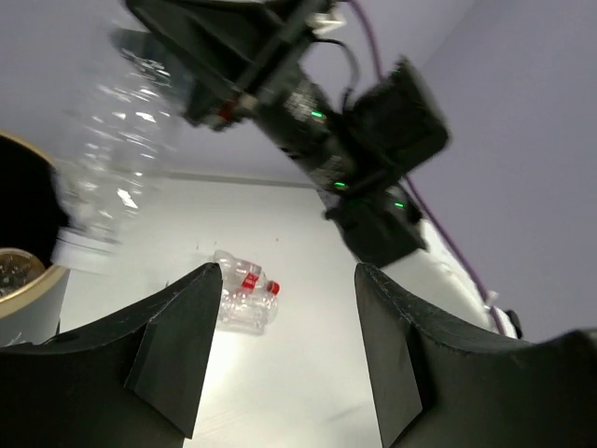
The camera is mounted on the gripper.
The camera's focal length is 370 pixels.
Prompt: What's the distance to pixel [555, 297] from the camera position (cm)? Just the number.
Response: 71.2

Prompt: Tell me how far into the scene pixel [458, 209] sits, measured from the camera. Use cm. Just the number.
Response: 86.1

Prompt: Compare the depth of pixel [145, 368] and pixel [136, 33]; which is closer to the camera?
Response: pixel [145, 368]

